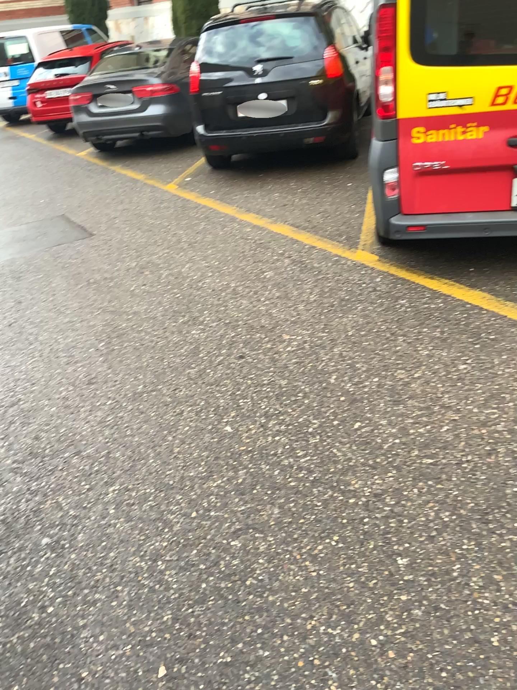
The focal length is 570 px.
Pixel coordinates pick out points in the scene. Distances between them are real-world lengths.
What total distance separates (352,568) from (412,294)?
1.97m

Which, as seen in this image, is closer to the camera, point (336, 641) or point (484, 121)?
point (336, 641)

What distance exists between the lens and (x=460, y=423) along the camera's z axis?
2314mm

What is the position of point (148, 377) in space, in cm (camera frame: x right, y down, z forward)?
(-55, 20, 290)

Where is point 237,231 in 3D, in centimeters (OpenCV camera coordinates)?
(-17, -88, 474)

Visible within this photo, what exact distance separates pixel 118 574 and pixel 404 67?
277 cm

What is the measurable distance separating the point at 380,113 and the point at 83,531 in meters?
2.54

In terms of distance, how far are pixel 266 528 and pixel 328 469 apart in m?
0.35

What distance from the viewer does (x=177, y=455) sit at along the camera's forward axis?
234 centimetres

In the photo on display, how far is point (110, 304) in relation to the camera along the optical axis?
12.3ft

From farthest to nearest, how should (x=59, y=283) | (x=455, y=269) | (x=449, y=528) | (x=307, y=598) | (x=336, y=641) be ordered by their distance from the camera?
(x=59, y=283), (x=455, y=269), (x=449, y=528), (x=307, y=598), (x=336, y=641)

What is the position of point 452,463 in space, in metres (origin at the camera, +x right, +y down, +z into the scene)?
(0.72, 0.47, 2.11)

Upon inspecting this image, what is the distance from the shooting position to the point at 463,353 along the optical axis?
9.07 ft

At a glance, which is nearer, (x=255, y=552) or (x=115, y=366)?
(x=255, y=552)

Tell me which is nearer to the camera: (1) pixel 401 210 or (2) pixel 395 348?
(2) pixel 395 348

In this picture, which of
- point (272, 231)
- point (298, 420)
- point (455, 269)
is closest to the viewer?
point (298, 420)

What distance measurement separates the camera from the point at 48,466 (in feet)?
7.79

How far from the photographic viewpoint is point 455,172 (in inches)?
126

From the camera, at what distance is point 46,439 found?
2543 mm

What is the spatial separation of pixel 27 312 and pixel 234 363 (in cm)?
168

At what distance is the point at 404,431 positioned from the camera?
7.56ft

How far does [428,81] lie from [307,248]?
1.49 metres

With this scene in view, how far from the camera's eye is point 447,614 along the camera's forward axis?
1.60 meters
